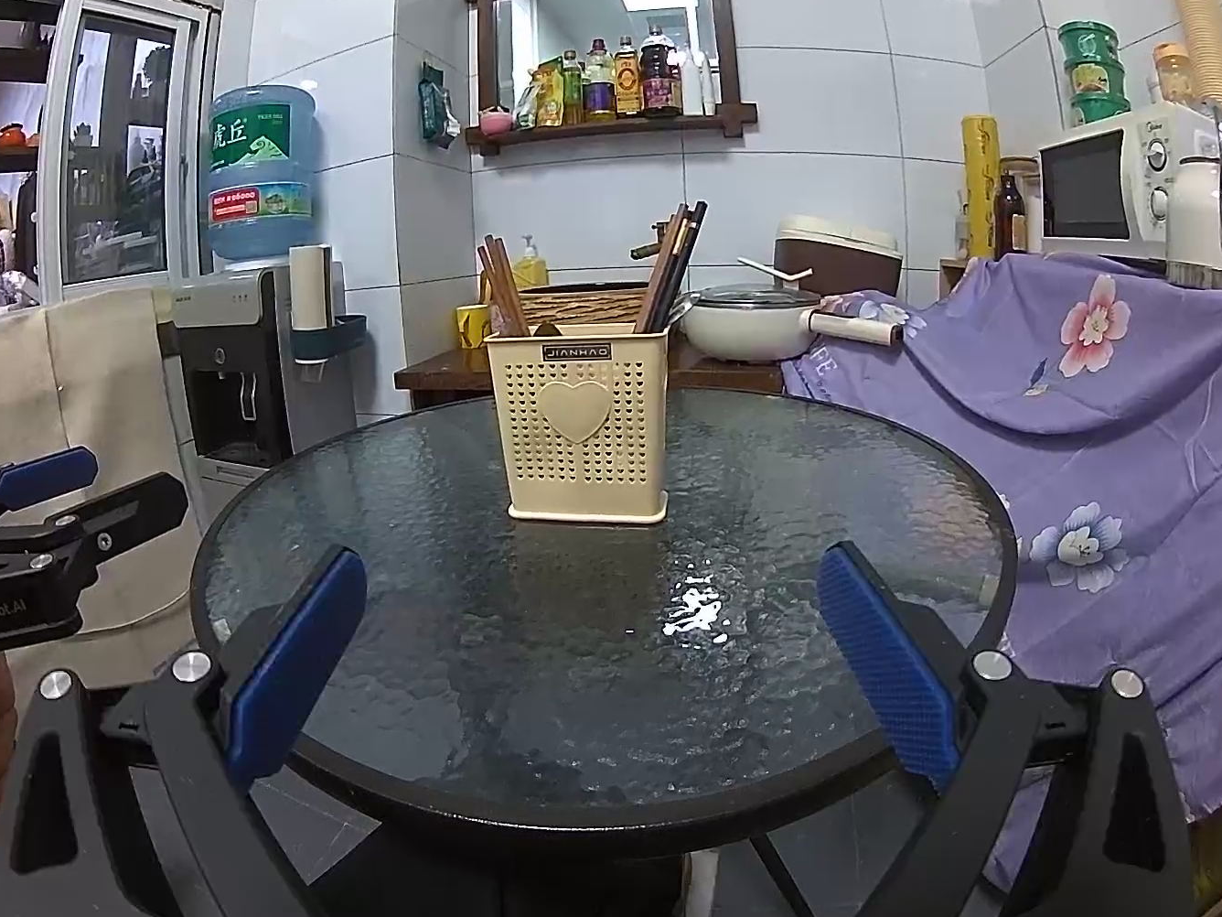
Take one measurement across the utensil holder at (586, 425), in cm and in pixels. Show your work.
Actual size ≈ 13.3 cm
Edge pixels: (500, 423), (664, 423)
Size in pixels = 664 − 500 = 164 px
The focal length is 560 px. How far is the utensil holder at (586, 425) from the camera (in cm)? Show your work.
Depth = focal length × actual size / size in pixels = 560 × 13.3 / 164 = 45.4 cm
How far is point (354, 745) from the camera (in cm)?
21.8
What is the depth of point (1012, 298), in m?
0.845
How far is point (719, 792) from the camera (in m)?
0.188
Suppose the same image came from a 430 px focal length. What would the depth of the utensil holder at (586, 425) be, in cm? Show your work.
Depth = focal length × actual size / size in pixels = 430 × 13.3 / 164 = 34.9 cm
